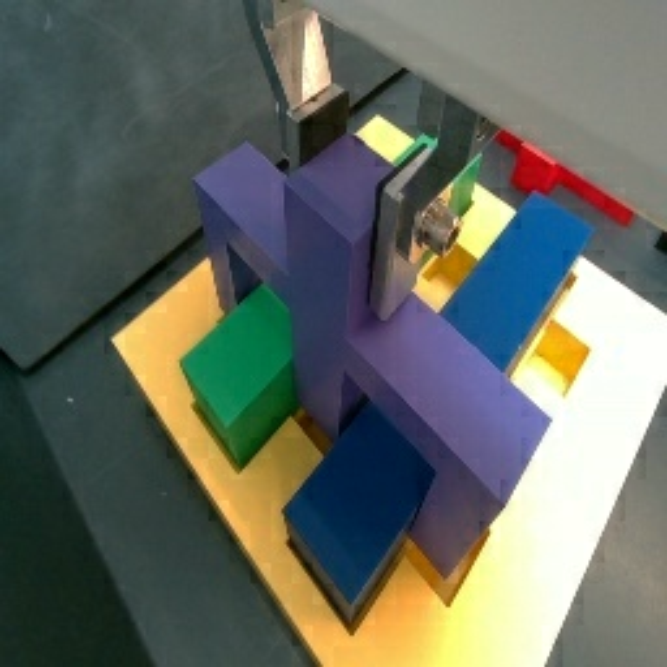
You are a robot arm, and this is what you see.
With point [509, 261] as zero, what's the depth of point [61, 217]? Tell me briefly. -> With point [509, 261] set to zero depth, point [61, 217] sits at 7.0 cm.
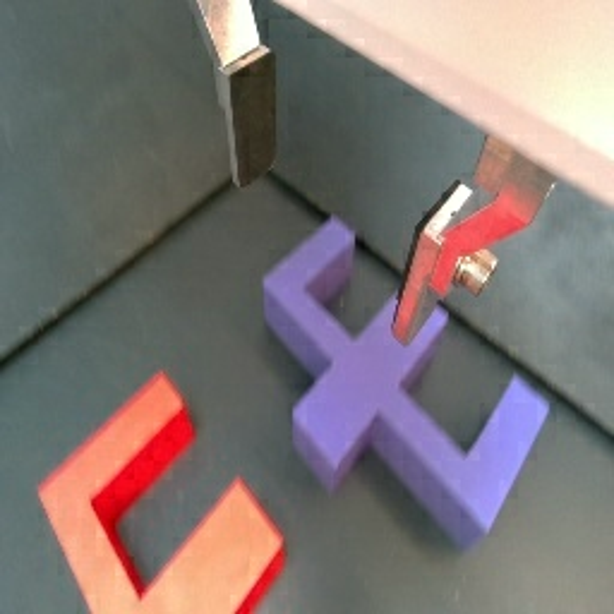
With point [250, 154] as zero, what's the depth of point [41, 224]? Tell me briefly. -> With point [250, 154] set to zero depth, point [41, 224] sits at 6.6 cm.
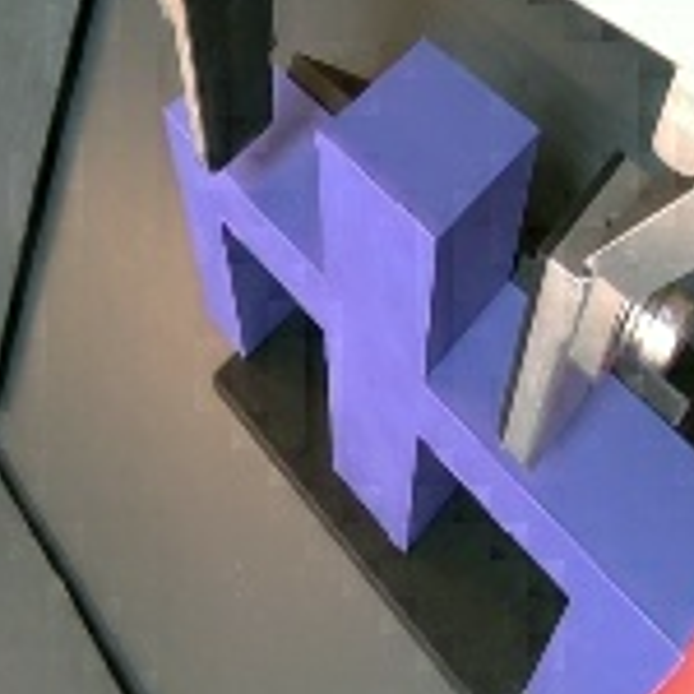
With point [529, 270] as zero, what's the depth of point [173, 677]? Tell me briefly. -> With point [529, 270] set to zero depth, point [173, 677] sits at 14.7 cm.
